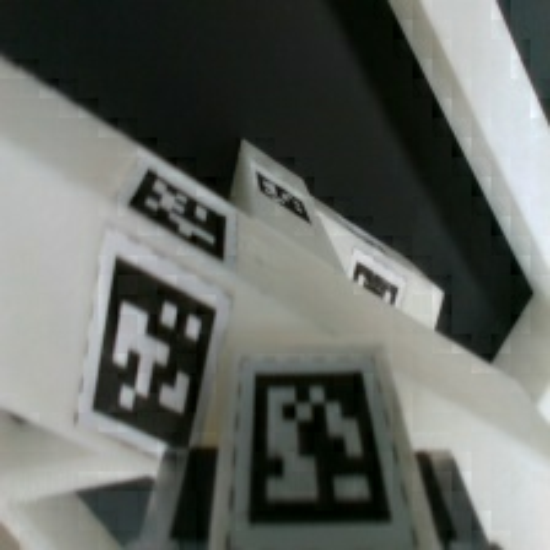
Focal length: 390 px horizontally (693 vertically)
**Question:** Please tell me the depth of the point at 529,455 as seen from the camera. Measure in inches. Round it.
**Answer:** 5

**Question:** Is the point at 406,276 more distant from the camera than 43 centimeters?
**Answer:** nope

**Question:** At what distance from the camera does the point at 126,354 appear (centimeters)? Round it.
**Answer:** 10

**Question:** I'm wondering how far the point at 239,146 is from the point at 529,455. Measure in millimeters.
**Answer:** 126

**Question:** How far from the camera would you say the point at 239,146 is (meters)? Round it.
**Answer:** 0.17

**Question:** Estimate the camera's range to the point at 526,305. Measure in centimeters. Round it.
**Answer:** 21

